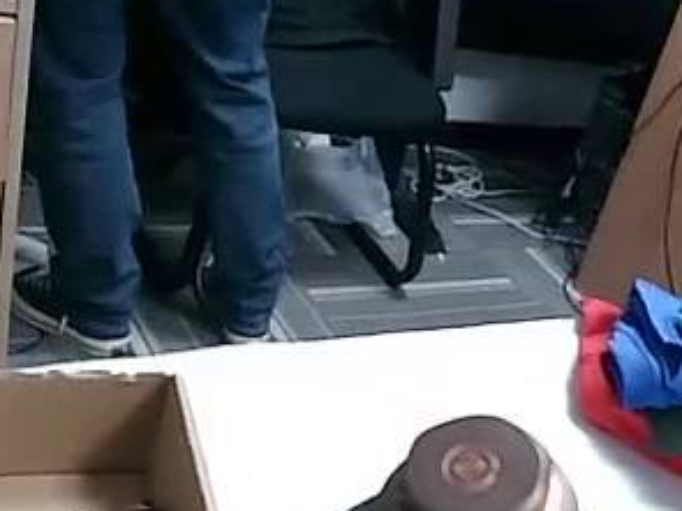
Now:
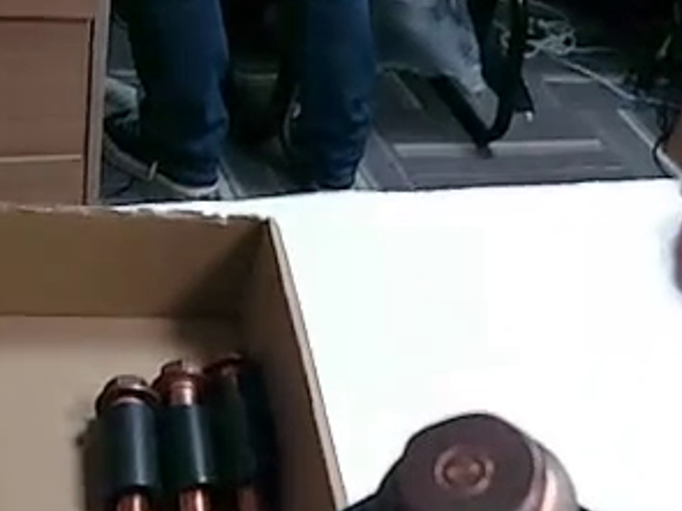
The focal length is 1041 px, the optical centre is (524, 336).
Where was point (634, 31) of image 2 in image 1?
[540, 173]
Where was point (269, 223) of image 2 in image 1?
[175, 379]
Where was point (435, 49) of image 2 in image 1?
[347, 197]
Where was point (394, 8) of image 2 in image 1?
[305, 159]
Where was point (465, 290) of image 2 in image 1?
[369, 432]
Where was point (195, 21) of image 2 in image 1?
[107, 179]
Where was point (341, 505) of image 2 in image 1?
out of view
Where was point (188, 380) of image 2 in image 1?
out of view
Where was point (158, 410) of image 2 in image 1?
out of view
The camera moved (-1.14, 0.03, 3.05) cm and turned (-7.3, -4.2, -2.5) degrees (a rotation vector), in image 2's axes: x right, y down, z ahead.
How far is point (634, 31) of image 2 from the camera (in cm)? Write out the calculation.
Match in image 1: (540, 173)
Lens distortion: small
With the camera's turn undone = (540, 173) rotated by (7.3, 4.2, 2.5) degrees = (629, 35)
Disparity in x = 629 - 634 = -5 px, too small to triangulate
Depth by eye ~ 270.2 cm
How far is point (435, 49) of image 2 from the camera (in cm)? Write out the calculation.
Match in image 1: (347, 197)
Lens distortion: small
With the camera's turn undone = (347, 197) rotated by (7.3, 4.2, 2.5) degrees = (430, 55)
Disparity in y = 55 - 49 = 6 px, too small to triangulate
Depth by eye ~ 214.2 cm
